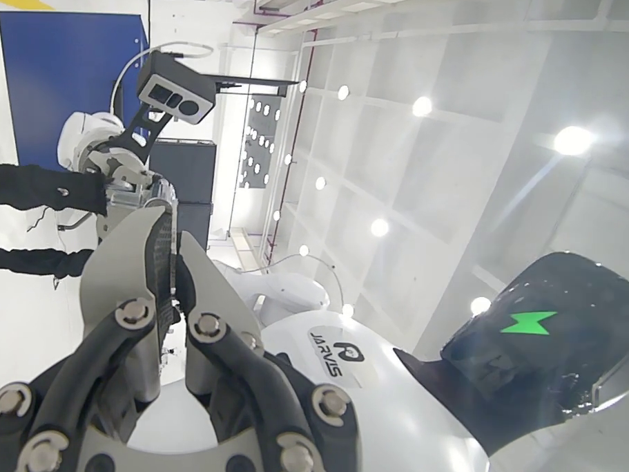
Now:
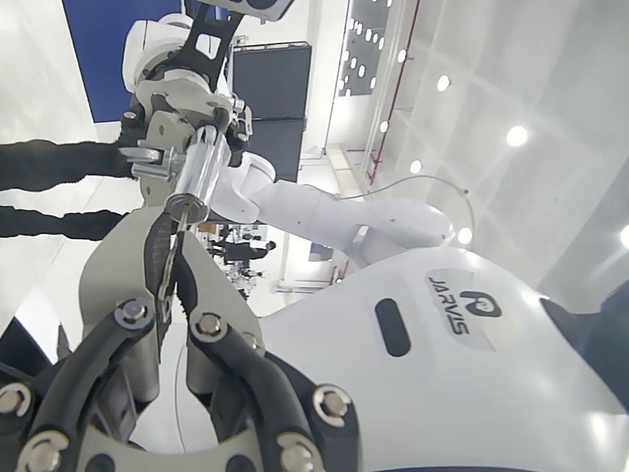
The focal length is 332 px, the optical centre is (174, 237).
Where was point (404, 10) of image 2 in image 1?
[289, 124]
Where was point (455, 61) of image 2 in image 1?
[329, 167]
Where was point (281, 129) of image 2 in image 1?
[193, 211]
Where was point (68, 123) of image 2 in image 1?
hidden
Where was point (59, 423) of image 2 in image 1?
on the gripper
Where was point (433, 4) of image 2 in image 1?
[311, 122]
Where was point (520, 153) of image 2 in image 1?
[384, 242]
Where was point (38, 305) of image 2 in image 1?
out of view
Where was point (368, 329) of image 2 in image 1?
hidden
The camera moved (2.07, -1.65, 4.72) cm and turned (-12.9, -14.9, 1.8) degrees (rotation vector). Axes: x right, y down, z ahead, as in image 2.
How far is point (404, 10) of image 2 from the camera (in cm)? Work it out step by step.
In image 1: (289, 124)
Lens distortion: too large to triangulate
Depth by eye ~ 516.3 cm
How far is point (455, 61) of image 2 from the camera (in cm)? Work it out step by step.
In image 1: (329, 167)
Lens distortion: too large to triangulate
Depth by eye ~ 453.1 cm
